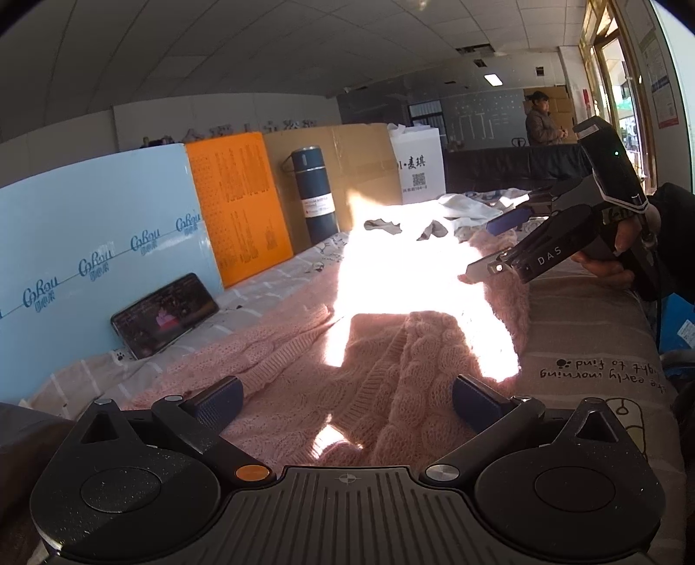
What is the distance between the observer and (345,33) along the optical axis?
2757 millimetres

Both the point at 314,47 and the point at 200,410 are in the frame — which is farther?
the point at 314,47

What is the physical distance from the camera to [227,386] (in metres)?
0.117

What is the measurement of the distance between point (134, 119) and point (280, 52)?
6.347 feet

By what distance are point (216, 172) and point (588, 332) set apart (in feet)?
1.949

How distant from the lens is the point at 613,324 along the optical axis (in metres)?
0.193

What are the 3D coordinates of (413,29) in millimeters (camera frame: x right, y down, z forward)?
(765, -3201, 2806)

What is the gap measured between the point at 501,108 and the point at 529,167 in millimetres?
4620

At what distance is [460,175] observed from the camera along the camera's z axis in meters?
1.864

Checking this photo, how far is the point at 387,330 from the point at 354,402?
8.4cm

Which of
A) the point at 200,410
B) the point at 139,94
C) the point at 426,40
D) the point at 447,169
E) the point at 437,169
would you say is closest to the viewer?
the point at 200,410

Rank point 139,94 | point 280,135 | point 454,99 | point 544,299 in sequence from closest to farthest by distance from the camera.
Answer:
point 544,299, point 280,135, point 139,94, point 454,99

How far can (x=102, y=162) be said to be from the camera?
0.989 ft

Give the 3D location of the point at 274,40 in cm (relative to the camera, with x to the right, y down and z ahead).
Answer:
(-79.2, -277.5, 258.6)

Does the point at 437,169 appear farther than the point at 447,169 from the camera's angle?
No

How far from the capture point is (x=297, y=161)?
1.930 ft

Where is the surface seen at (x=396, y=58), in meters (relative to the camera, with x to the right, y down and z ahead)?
(0.708, -3.559, 3.791)

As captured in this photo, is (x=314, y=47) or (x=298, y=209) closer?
(x=298, y=209)

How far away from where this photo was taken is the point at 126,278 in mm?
347

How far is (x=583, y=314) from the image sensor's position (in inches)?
8.61

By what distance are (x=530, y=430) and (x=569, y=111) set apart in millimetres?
4315

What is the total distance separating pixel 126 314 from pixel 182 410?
1.124 feet

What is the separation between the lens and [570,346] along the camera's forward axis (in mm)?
193
